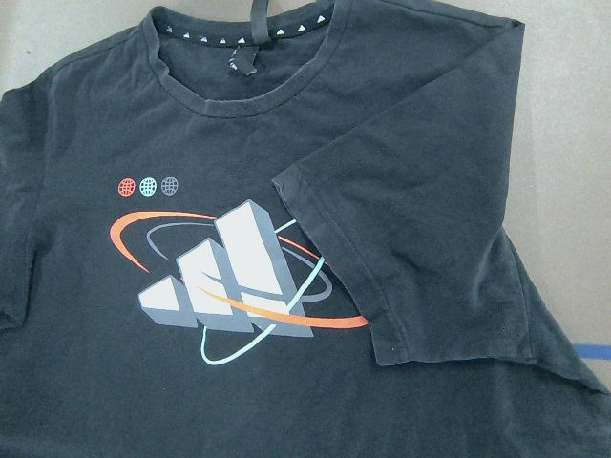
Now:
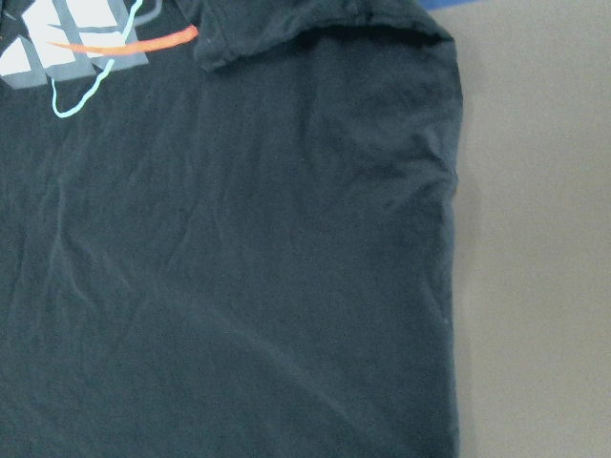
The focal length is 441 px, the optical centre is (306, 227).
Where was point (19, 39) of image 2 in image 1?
[170, 279]
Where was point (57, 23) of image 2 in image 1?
[217, 276]
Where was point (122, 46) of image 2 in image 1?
[286, 315]
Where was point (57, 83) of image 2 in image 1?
[209, 331]
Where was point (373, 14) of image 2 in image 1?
[544, 362]
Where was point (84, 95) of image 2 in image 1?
[239, 349]
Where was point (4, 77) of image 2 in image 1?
[147, 310]
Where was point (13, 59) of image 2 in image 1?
[160, 295]
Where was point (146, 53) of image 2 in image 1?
[312, 328]
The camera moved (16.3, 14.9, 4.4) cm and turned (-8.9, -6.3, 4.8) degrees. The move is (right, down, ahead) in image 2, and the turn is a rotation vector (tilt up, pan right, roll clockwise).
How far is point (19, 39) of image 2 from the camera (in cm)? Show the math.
Match in image 1: (170, 279)
Lens distortion: small
Corrected for the turn = (170, 279) rotated by (8.9, 6.3, -4.8) degrees = (224, 219)
Disparity in x = 224 - 19 = 205 px
Pixels from centre = 224 - 306 = -82 px
Depth = (focal length * move right - pixels from centre * move ahead) / disparity = (441 * 16.3 - (-82) * 4.4) / 205 = (7188.3 - (-360.8)) / 205 = 7549.1 / 205 = 36.8 cm
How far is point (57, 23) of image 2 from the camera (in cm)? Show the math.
Match in image 1: (217, 276)
Lens distortion: small
Corrected for the turn = (217, 276) rotated by (8.9, 6.3, -4.8) degrees = (268, 212)
Disparity in x = 268 - 57 = 211 px
Pixels from centre = 268 - 306 = -38 px
Depth = (focal length * move right - pixels from centre * move ahead) / disparity = (441 * 16.3 - (-38) * 4.4) / 211 = (7188.3 - (-167.2)) / 211 = 7355.5 / 211 = 34.9 cm
